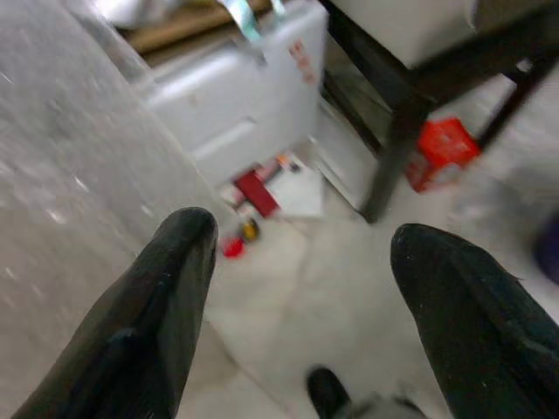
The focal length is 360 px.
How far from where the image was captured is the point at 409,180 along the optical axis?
88.0cm

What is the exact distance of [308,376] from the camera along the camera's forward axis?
69.9 cm

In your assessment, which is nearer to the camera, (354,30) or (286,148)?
(354,30)

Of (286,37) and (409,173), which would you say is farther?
(409,173)

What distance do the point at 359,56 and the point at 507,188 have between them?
57.7cm

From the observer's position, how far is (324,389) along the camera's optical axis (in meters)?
0.649

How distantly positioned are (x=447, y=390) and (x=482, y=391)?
0.013 meters

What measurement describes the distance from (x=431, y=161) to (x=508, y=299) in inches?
31.26

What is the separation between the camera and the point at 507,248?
0.824 meters

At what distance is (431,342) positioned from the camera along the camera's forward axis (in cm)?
8.4

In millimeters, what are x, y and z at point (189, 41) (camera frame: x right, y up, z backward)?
(-116, 210, -437)

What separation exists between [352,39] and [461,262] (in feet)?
1.721

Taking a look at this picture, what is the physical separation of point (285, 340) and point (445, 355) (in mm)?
698

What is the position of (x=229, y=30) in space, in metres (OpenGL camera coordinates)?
(-0.069, 0.234, -0.457)

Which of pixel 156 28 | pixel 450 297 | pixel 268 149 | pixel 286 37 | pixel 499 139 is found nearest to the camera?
pixel 450 297

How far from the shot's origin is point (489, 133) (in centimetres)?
84.2

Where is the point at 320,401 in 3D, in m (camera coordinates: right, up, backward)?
(0.070, -0.344, -0.635)

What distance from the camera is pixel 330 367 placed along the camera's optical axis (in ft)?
2.340

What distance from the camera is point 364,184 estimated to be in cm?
78.2

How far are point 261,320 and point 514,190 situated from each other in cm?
68.4

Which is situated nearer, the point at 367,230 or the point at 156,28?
the point at 156,28

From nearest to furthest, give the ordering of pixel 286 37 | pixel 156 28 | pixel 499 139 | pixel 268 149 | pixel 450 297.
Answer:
pixel 450 297
pixel 156 28
pixel 286 37
pixel 268 149
pixel 499 139

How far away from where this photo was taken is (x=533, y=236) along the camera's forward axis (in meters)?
0.833
